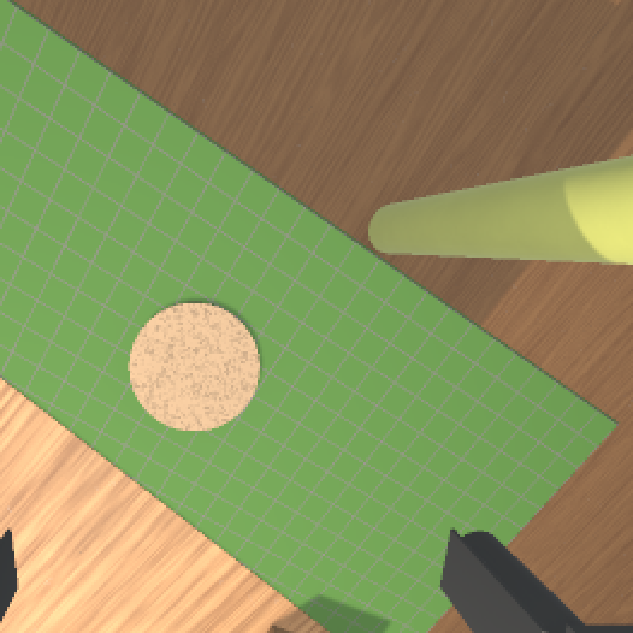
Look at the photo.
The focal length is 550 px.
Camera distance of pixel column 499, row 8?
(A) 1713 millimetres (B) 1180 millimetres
B
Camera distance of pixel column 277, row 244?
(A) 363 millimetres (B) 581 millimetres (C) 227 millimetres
A
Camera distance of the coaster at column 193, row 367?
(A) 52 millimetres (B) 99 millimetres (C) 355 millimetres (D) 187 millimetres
C
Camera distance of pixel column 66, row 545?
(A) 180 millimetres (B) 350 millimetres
B
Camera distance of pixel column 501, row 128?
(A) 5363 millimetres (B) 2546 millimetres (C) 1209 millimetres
C
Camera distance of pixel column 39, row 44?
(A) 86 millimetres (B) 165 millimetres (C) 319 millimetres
C
